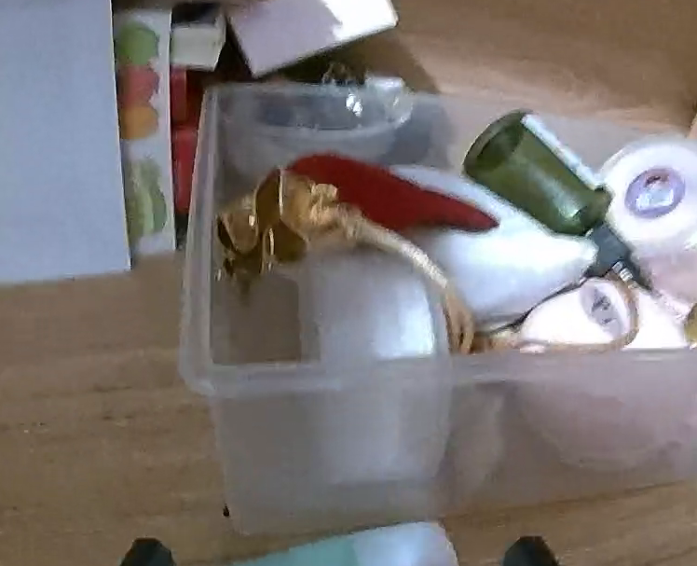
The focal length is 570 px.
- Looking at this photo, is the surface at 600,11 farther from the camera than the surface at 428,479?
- Yes.
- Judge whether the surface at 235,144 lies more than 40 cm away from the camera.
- No.
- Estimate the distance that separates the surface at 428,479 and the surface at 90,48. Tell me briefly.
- Around 18.1 cm.
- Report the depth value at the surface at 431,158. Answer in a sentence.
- It's about 25.9 cm away.
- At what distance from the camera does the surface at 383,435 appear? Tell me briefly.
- Approximately 12.5 cm.
